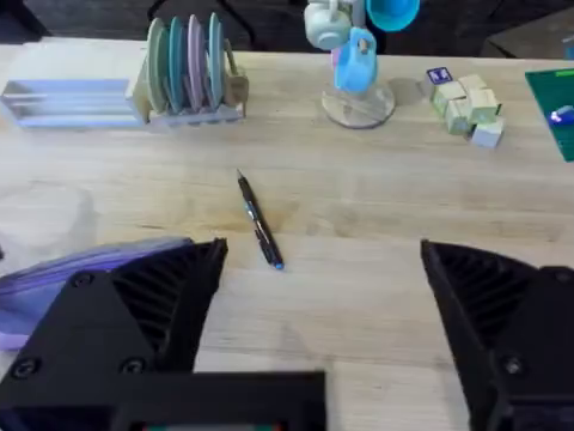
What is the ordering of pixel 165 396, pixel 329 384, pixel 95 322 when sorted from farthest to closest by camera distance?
pixel 329 384, pixel 95 322, pixel 165 396

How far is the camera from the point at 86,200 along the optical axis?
56.0 cm

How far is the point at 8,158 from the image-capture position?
0.61 meters

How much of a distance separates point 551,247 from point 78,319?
1.602 ft

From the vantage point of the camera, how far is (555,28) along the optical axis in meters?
1.63

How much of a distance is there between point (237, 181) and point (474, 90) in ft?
1.03

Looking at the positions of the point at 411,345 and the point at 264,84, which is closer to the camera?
the point at 411,345

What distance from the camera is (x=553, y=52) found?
1562mm

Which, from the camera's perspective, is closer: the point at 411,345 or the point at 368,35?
the point at 411,345

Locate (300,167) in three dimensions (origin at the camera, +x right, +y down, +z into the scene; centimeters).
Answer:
(1.8, -6.2, 55.5)

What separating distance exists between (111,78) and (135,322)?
0.55 meters

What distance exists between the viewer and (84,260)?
397 mm

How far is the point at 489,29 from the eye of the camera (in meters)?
1.94

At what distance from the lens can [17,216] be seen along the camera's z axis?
0.56 m

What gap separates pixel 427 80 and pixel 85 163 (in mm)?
469

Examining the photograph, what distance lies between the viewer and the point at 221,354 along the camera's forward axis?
0.44 metres

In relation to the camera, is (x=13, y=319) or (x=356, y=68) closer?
(x=13, y=319)

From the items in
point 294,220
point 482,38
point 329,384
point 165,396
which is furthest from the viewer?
point 482,38

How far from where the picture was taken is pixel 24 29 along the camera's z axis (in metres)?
1.30

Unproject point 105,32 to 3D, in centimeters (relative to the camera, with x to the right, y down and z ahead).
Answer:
(-86.8, -88.0, 216.3)

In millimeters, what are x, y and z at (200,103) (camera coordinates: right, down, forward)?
(-112, -146, 577)

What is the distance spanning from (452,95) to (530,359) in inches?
20.33
